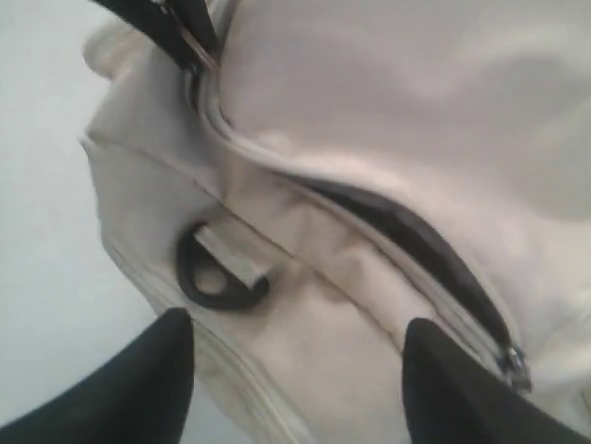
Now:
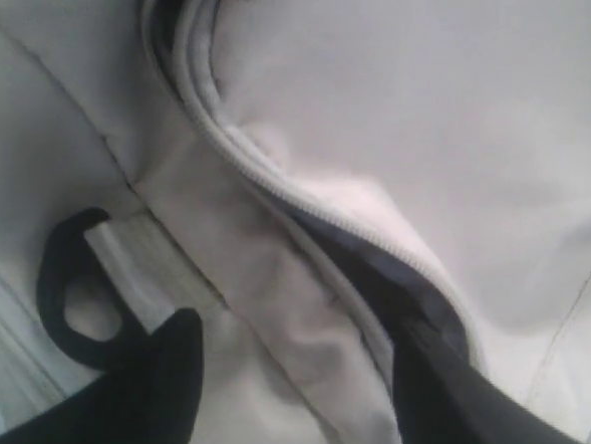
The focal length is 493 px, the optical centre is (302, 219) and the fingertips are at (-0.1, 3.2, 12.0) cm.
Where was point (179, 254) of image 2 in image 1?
[255, 234]
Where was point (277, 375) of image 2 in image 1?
[329, 288]
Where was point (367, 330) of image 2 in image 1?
[377, 242]
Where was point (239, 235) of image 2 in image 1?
[284, 210]
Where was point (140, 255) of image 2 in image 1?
[230, 239]
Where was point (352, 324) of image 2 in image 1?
[367, 242]
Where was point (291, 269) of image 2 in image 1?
[318, 220]
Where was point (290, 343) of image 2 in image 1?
[328, 263]
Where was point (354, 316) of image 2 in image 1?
[366, 236]
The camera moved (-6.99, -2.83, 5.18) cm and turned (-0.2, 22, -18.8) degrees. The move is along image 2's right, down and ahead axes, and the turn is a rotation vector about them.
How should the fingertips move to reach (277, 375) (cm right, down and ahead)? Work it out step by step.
In image 1: (329, 288)
Lens distortion: small
Corrected for the turn = (329, 288) rotated by (0.2, -22, 18.8) degrees = (111, 263)
Parallax in x = 111 − 277 = -166 px
Pixels from centre = 111 − 302 = -191 px
Depth = (focal length × move right − pixels from centre × move ahead) / parallax = (493 × (-6.99) − (-191) × 5.18) / (-166) = (-3446.07 − (-989.38)) / (-166) = -2456.69 / (-166) = 14.8 cm
Right of the camera = (x − centre x) × depth / focal length = (277 − 302) × 14.8 / 493 = -0.8 cm
Down from the camera = (y − centre y) × depth / focal length = (375 − 219) × 14.8 / 493 = 4.7 cm
Offset = (right, down, depth) − fingertips = (-0.8, 4.7, 14.8) − (-0.1, 3.2, 12.0) = (-0.7, 1.5, 2.8) cm
Would closing now pinch that exact spot? no
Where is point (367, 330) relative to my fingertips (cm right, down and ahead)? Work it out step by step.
In image 1: (377, 242)
Lens distortion: small
Corrected for the turn = (377, 242) rotated by (0.2, -22, 18.8) degrees = (177, 233)
Parallax in x = 177 − 367 = -190 px
Pixels from centre = 177 − 302 = -125 px
Depth = (focal length × move right − pixels from centre × move ahead) / parallax = (493 × (-6.99) − (-125) × 5.18) / (-190) = (-3446.07 − (-647.5)) / (-190) = -2798.57 / (-190) = 14.7 cm
Right of the camera = (x − centre x) × depth / focal length = (367 − 302) × 14.7 / 493 = 1.9 cm
Down from the camera = (y − centre y) × depth / focal length = (330 − 219) × 14.7 / 493 = 3.3 cm
Offset = (right, down, depth) − fingertips = (1.9, 3.3, 14.7) − (-0.1, 3.2, 12.0) = (2.0, 0.1, 2.7) cm
Would closing now pinch that exact spot? no
